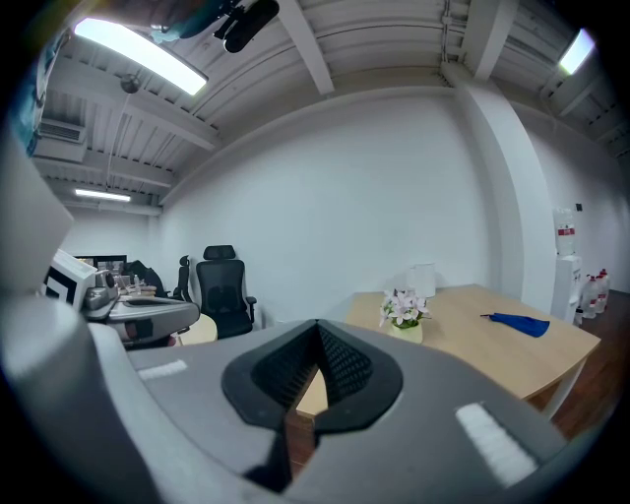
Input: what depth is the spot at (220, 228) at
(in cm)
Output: It's roughly 169 centimetres from the lens.
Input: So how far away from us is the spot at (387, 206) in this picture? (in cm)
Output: 105 centimetres.
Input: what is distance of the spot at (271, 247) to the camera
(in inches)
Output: Depth: 56 inches.
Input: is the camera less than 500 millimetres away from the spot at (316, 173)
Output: No
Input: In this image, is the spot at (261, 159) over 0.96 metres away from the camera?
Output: Yes
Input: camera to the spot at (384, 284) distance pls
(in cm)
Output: I'd estimate 108 centimetres.
